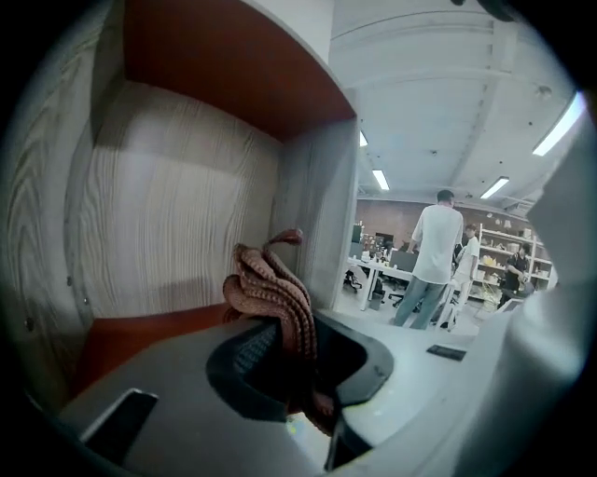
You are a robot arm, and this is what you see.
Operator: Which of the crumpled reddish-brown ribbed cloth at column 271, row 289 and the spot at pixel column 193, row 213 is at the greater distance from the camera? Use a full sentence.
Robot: Given the crumpled reddish-brown ribbed cloth at column 271, row 289 and the spot at pixel column 193, row 213, the farther one from the lens is the spot at pixel column 193, row 213.
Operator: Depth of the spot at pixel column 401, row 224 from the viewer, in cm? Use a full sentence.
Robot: The distance between the camera and the spot at pixel column 401, row 224 comes out to 408.9 cm.
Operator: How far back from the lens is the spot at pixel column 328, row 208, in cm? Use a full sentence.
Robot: The distance from the camera to the spot at pixel column 328, row 208 is 15.4 cm.
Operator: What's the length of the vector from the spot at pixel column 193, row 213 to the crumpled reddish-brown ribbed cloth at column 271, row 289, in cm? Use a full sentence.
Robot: The segment joining the spot at pixel column 193, row 213 and the crumpled reddish-brown ribbed cloth at column 271, row 289 has a length of 13.5 cm.
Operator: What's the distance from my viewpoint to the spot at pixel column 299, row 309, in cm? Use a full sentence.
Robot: From the lens, the spot at pixel column 299, row 309 is about 8.4 cm away.
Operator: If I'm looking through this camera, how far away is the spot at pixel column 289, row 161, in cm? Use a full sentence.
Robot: In this image, the depth of the spot at pixel column 289, row 161 is roughly 19.9 cm.
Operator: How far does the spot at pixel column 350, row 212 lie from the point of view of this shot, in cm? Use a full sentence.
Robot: The spot at pixel column 350, row 212 lies at roughly 13.8 cm from the camera.
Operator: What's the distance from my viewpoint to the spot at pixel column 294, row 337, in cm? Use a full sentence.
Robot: The range from the camera to the spot at pixel column 294, row 337 is 8.4 cm.
